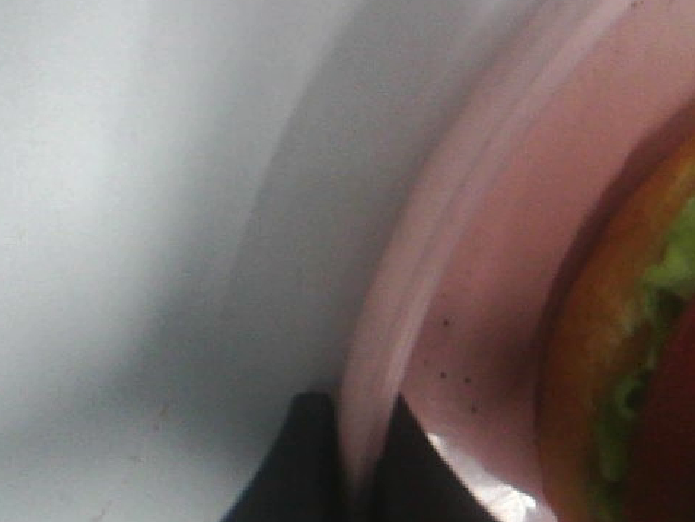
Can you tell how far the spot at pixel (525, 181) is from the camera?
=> Roughly 11.8 centimeters.
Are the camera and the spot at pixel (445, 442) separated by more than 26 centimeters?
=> No.
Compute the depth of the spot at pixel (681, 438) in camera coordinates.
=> Roughly 10.6 centimeters.
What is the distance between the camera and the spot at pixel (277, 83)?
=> Roughly 10.0 centimeters.
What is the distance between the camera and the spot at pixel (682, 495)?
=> Roughly 10.5 centimeters.
